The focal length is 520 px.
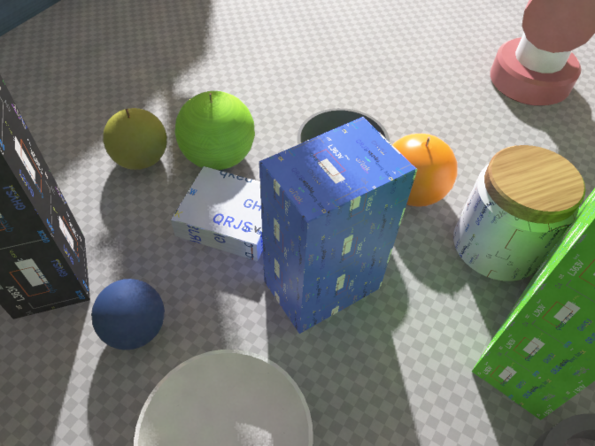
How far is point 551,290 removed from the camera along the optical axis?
0.310 m

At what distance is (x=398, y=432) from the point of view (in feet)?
1.294

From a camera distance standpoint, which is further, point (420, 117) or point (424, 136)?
point (420, 117)

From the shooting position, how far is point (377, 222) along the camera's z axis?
36.7cm

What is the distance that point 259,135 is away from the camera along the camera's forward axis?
58.4 cm

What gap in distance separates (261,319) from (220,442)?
10.6cm

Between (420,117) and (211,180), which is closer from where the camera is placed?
(211,180)

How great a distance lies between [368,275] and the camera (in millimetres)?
431

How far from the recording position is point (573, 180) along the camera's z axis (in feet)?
1.372

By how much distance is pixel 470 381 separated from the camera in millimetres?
420

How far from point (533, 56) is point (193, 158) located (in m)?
0.407

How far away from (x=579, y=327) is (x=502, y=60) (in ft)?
1.348

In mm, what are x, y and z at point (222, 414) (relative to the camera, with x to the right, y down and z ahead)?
(-57, 147, 394)

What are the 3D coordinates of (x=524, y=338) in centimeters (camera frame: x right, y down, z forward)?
(15.4, 7.8, 35.4)

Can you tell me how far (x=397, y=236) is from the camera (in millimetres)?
505

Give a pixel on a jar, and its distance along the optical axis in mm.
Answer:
(518,211), 406 mm

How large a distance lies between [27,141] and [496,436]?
413 mm
